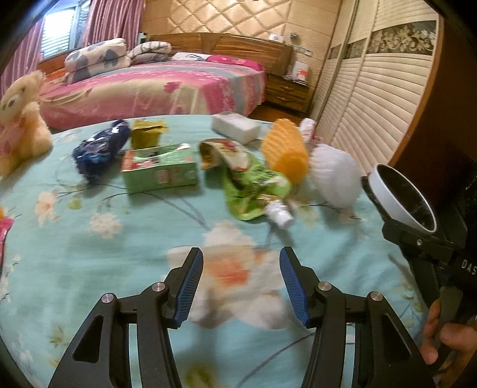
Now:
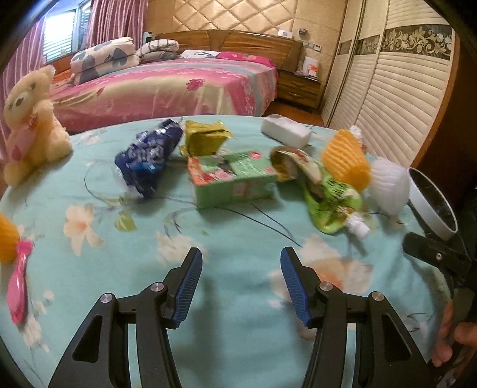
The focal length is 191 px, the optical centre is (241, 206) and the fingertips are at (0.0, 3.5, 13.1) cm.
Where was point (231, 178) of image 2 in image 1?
[152, 166]
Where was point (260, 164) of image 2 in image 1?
[184, 154]
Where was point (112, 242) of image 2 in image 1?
[63, 218]
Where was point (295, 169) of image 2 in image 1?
[219, 159]
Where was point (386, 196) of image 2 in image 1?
[325, 184]
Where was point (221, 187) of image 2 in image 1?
[144, 174]
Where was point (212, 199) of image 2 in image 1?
[138, 185]
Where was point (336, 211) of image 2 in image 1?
[257, 198]
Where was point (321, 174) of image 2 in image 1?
[249, 163]
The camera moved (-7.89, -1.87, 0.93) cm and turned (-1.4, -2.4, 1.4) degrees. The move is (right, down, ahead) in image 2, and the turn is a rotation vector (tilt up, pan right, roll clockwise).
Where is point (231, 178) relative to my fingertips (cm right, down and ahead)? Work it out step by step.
Same point in image 1: (152, 166)
Lens distortion: too large to triangulate
Estimated depth ≈ 17.7 cm
Right of the camera = (x − centre x) × depth / focal length = (231 − 241) × 17.7 / 191 = -0.9 cm
Down from the camera = (y − centre y) × depth / focal length = (178 − 206) × 17.7 / 191 = -2.6 cm
From the fingertips = (right, down, depth) − fingertips = (-0.9, -2.6, 17.7) − (0.0, 3.5, 13.1) = (-0.9, -6.1, 4.6) cm
Between the fingers? no
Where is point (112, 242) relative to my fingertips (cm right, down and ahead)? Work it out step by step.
Same point in image 1: (63, 218)
Lens distortion: too large to triangulate
Estimated depth ≈ 14.4 cm
Right of the camera ≈ -11.9 cm
Down from the camera ≈ 3.4 cm
From the fingertips = (right, down, depth) − fingertips = (-11.9, 3.4, 14.4) − (0.0, 3.5, 13.1) = (-11.9, -0.1, 1.3) cm
Between the fingers? no
